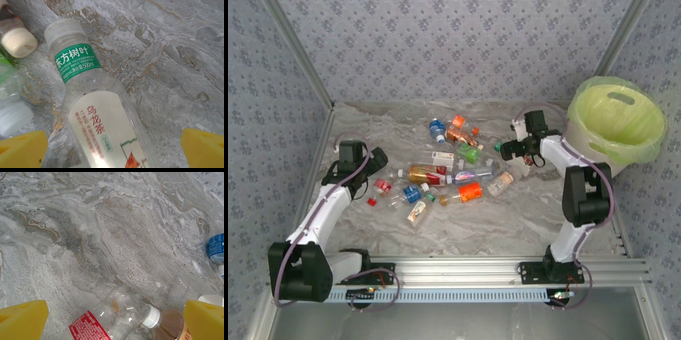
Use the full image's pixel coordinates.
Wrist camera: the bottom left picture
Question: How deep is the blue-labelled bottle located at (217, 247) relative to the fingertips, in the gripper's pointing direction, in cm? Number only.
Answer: 20.9

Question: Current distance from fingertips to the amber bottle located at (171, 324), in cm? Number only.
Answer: 15.0

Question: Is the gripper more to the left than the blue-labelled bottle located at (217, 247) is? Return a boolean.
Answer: True

